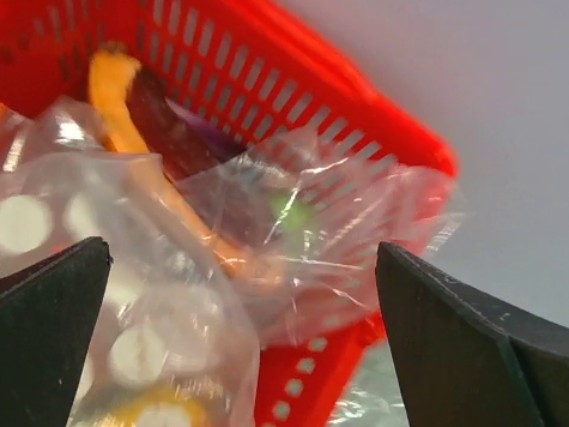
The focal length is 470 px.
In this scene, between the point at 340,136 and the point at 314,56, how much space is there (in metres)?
0.069

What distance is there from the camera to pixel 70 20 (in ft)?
1.111

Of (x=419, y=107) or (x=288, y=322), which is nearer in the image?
(x=288, y=322)

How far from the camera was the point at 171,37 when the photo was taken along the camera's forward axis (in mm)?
388

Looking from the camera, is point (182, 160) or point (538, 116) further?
point (182, 160)

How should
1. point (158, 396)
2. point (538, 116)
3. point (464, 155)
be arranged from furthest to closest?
1. point (464, 155)
2. point (538, 116)
3. point (158, 396)

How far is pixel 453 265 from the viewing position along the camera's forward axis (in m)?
0.533

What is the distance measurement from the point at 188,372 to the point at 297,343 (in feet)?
0.265

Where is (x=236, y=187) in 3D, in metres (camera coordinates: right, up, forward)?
(-0.041, 0.022, 0.394)

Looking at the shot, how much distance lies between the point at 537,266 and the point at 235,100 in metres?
0.325

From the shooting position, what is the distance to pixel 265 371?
1.089ft

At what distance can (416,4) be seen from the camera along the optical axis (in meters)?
0.301

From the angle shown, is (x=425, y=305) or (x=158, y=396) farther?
(x=158, y=396)

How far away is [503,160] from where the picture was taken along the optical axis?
0.371 metres

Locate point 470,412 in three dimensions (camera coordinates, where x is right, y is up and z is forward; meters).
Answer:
(0.032, -0.035, 0.085)

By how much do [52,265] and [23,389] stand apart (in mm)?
29

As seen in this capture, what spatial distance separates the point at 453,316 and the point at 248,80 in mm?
328

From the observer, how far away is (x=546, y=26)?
0.272m

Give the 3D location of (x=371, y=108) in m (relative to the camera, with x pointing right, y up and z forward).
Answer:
(0.064, 0.078, 0.347)

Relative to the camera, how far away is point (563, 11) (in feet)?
0.856

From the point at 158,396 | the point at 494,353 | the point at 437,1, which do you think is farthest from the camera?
the point at 437,1

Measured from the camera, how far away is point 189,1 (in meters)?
0.350

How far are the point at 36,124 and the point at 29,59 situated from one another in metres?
0.049
